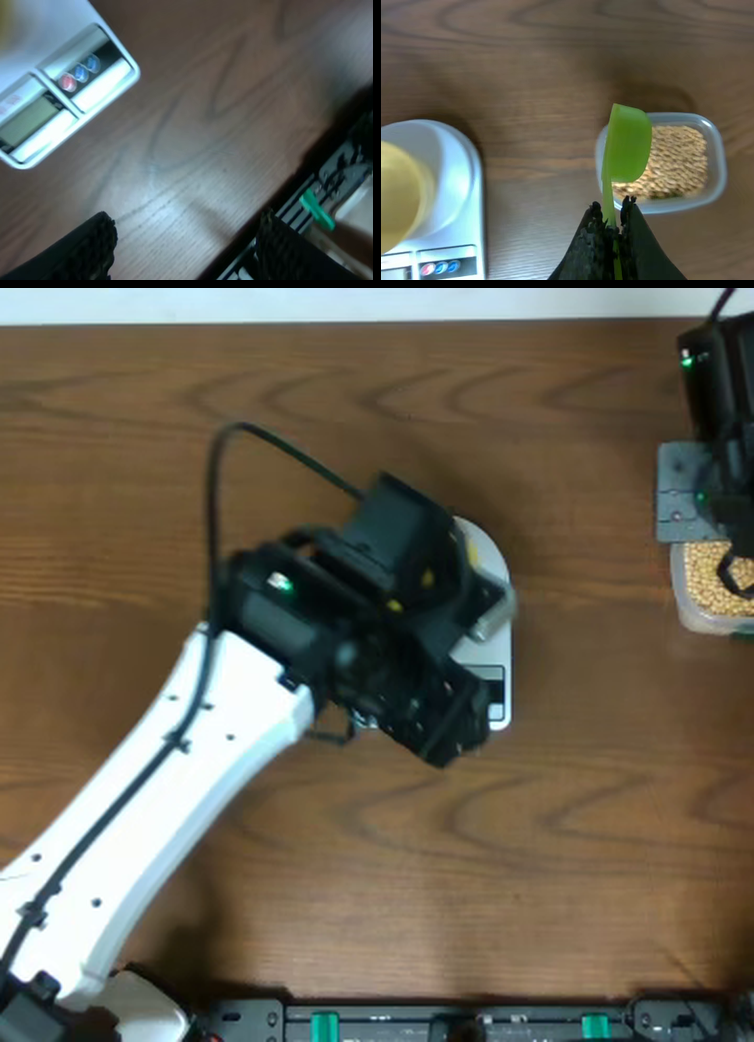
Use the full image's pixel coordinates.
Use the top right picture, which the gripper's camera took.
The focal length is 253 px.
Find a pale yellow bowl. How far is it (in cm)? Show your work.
Position in the image: (387, 198)
Edge pixels: (397, 146), (397, 244)
Span in the image = 244 − 146 = 98 px
True span ≈ 9.8 cm
Depth = focal length × true span ÷ span in the image = 253 × 9.8 ÷ 98 = 25.3 cm
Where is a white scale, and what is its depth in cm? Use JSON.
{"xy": [464, 168], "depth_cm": 30.8}
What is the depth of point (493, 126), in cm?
35.7
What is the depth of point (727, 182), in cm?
39.5
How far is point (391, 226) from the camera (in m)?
0.27
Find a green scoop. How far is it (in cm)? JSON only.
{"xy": [628, 143], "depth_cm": 12.7}
